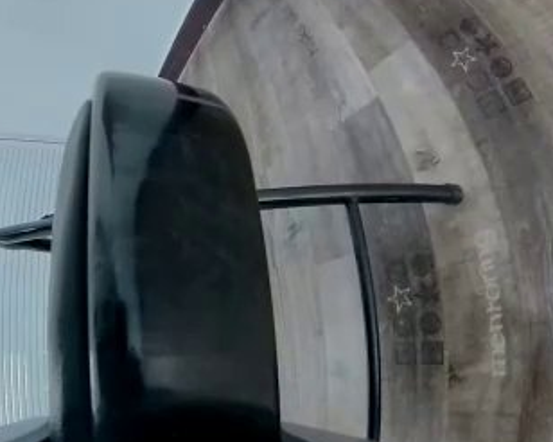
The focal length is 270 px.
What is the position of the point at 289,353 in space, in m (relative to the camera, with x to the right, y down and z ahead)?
(0.039, 0.251, 0.506)

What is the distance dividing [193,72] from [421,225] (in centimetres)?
97.0

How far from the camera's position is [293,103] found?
600 millimetres

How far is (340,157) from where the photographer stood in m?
0.505

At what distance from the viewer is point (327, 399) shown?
425 millimetres

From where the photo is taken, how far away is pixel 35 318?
57.9 cm

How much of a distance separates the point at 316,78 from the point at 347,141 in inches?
6.42

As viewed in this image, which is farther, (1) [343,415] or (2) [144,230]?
(1) [343,415]

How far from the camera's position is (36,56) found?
765mm

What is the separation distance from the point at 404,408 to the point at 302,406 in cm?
18.7

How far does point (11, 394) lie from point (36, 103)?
3.707 feet

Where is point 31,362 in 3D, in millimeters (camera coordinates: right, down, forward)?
(-730, 414, 520)

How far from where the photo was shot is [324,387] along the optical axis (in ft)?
1.437

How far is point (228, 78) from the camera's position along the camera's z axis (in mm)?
809

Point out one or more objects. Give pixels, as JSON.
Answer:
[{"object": "seat", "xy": [162, 371]}, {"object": "black frame tube", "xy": [370, 320]}]

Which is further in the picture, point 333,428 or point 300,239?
point 300,239

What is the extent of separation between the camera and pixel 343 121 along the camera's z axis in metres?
0.507

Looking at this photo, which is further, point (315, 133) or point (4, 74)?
point (4, 74)
